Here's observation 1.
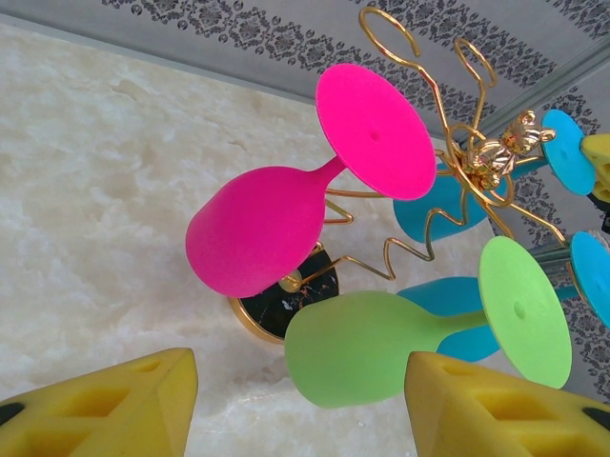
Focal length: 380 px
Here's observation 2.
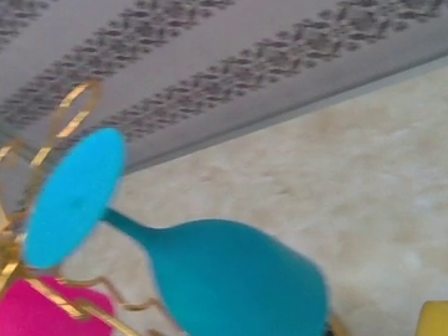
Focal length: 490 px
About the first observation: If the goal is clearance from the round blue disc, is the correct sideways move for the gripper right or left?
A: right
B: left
B
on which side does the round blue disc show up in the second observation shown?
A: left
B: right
A
